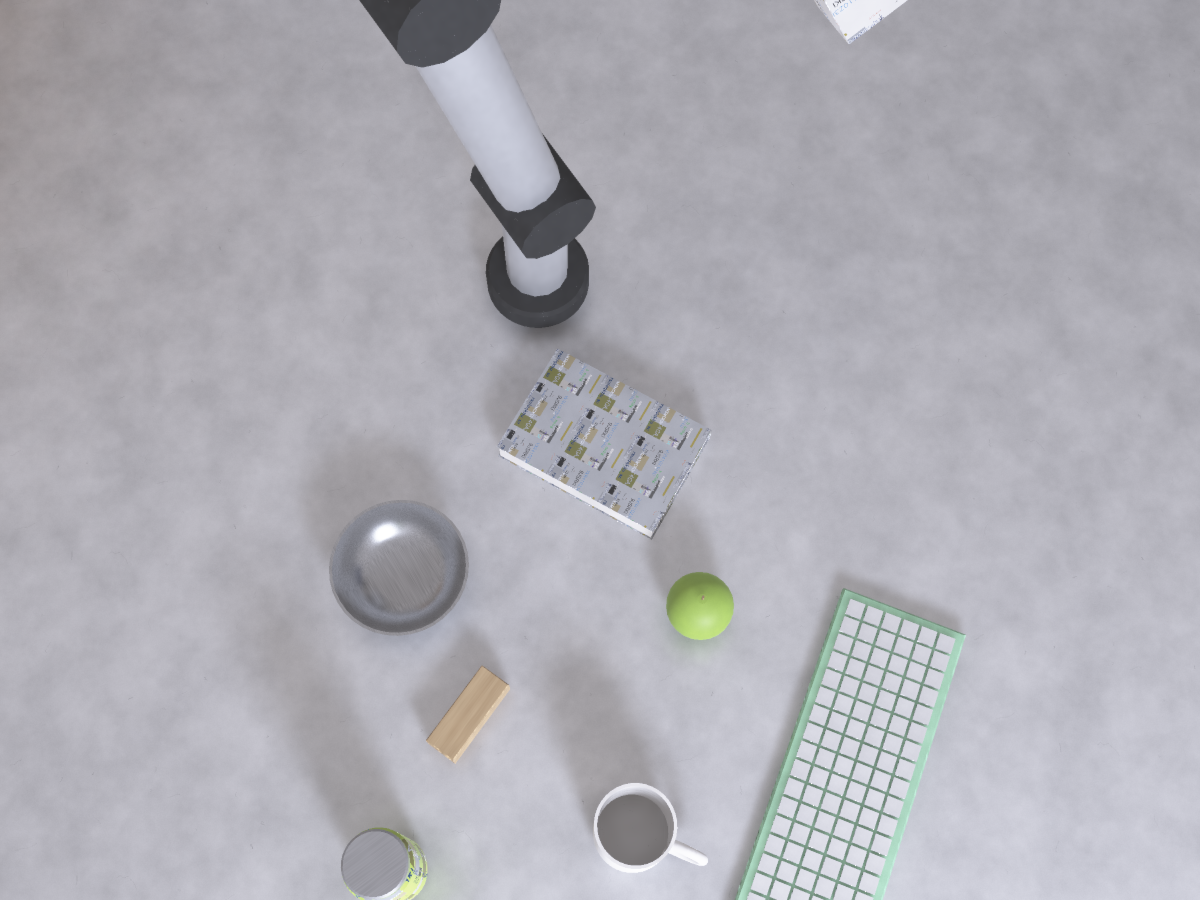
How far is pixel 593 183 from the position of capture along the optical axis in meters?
1.599

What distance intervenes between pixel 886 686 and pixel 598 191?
2.056 ft

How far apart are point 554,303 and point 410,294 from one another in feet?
0.538

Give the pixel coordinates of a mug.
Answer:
(639, 829)

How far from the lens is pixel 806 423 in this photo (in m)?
1.511

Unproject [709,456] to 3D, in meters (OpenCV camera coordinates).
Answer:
(0.116, 0.007, 1.497)

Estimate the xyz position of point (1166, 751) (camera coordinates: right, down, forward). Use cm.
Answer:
(56.1, 29.9, 140.7)

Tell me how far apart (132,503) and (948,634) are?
33.31 inches

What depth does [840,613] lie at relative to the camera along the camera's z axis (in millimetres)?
1432

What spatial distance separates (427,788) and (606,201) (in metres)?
0.667

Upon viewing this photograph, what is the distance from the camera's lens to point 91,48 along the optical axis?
164.5cm

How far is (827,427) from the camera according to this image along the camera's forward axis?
1.510 m

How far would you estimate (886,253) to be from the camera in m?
1.576

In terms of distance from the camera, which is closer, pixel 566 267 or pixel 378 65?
pixel 566 267

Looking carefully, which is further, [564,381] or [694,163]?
[694,163]

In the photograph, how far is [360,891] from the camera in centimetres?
121.2

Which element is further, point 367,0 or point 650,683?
point 650,683

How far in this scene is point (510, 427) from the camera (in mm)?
1472

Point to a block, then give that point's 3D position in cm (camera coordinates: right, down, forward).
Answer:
(468, 714), at (-12.8, 25.7, 138.0)
